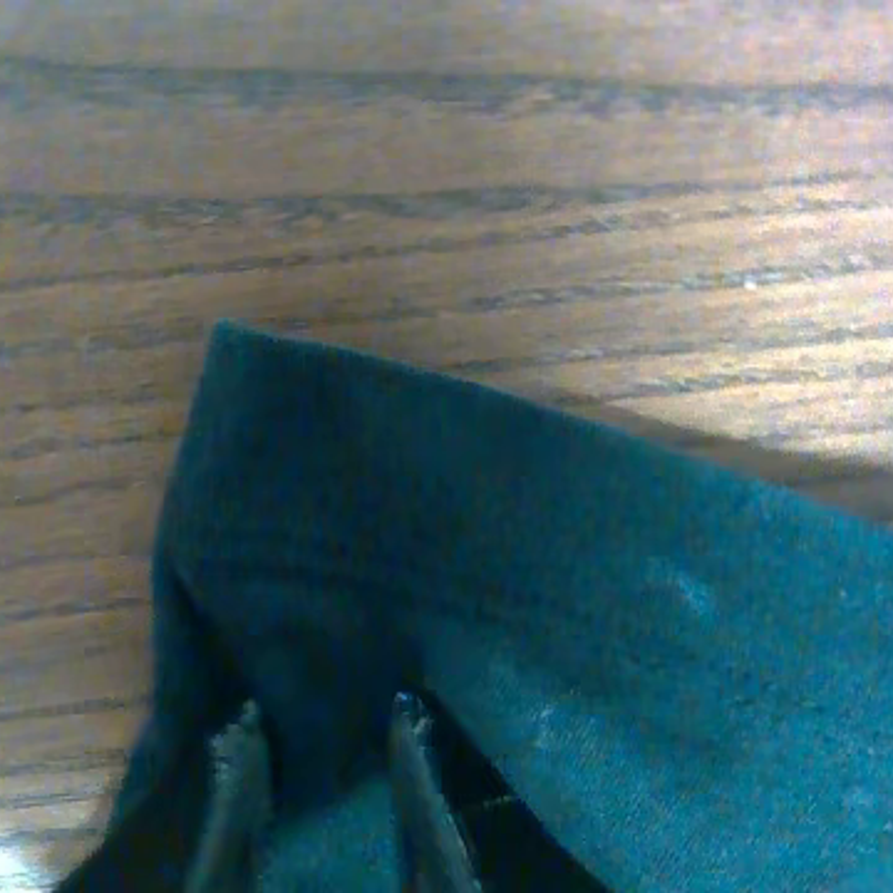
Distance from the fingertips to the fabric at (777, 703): 0.057 m.
